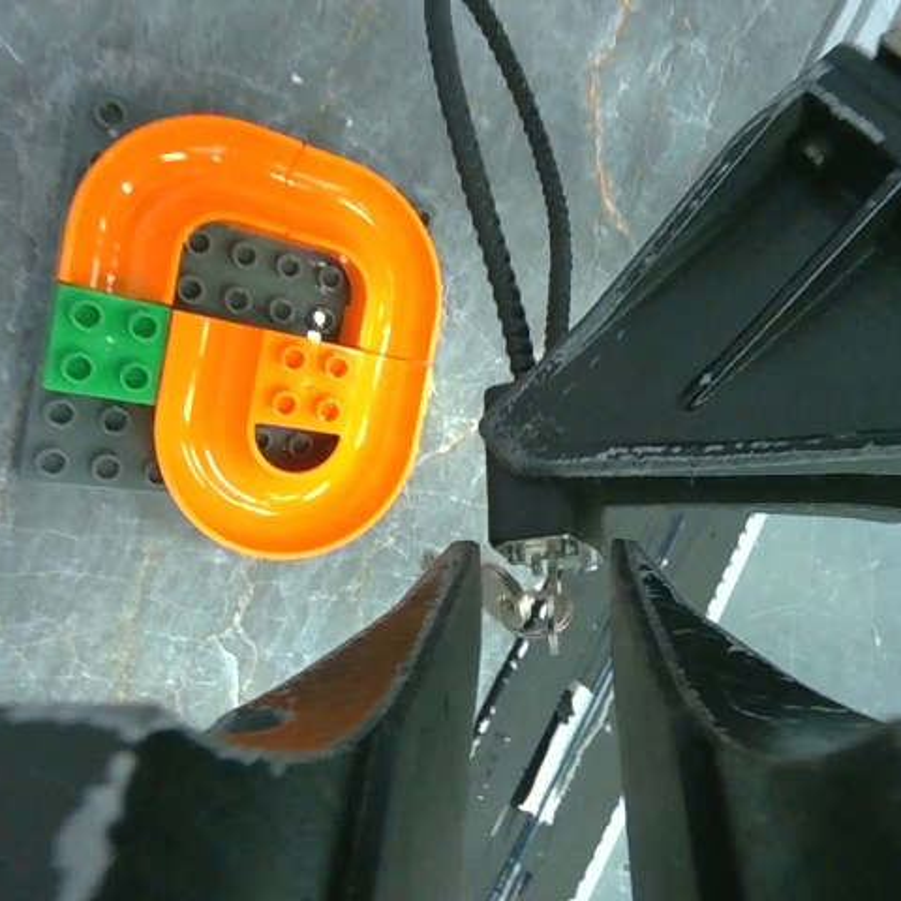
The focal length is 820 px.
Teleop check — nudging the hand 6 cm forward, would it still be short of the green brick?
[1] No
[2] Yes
2
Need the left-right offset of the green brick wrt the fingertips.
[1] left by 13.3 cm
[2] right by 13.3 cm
1
